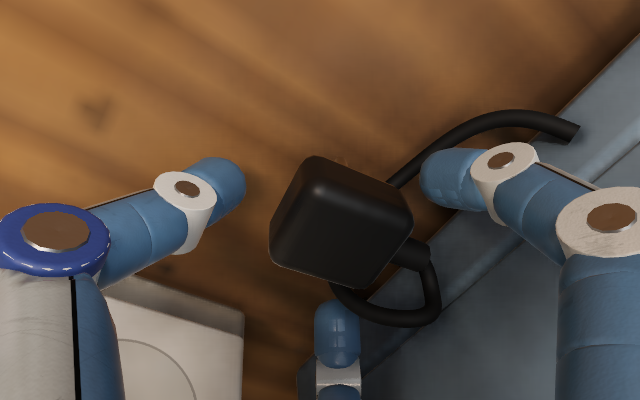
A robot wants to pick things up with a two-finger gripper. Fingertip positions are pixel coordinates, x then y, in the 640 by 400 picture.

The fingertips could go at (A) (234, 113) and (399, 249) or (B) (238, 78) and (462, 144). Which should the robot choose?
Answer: A

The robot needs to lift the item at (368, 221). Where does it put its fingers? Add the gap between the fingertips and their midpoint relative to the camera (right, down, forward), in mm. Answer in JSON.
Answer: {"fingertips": [[219, 178], [419, 214]], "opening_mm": 79, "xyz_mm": [2, -1, 144]}

